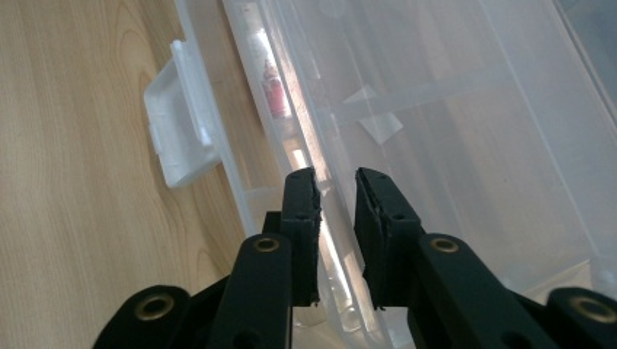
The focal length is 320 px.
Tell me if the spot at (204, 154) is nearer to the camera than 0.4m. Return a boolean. true
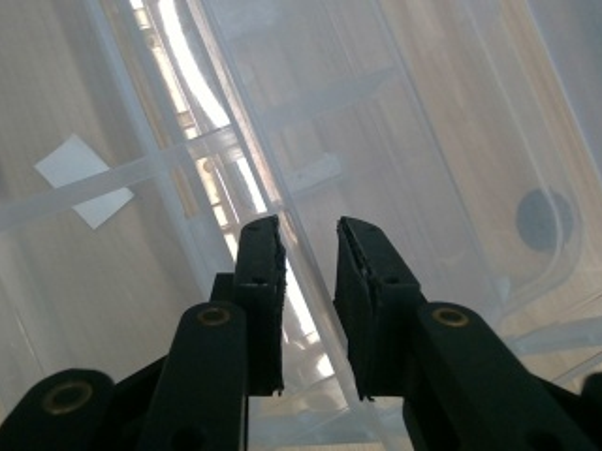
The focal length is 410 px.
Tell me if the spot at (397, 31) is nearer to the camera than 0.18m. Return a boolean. false
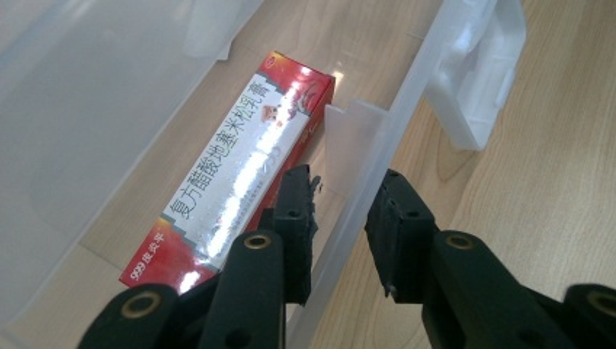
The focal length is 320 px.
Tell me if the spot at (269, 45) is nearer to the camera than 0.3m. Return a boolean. true
